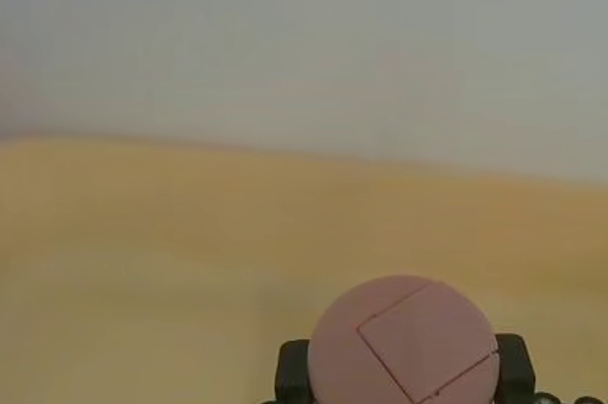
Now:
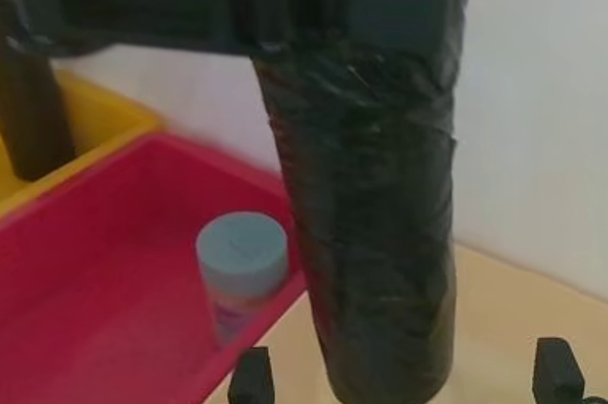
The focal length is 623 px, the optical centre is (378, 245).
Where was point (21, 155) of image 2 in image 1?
out of view
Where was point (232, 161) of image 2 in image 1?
out of view
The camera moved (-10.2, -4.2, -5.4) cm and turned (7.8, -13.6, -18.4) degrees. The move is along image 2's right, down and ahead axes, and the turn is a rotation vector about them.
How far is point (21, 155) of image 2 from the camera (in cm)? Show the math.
Same point in image 1: out of view, so can't triangulate
Depth ~ 46.8 cm
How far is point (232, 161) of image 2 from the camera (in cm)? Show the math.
Same point in image 1: out of view, so can't triangulate
Depth ~ 42.1 cm
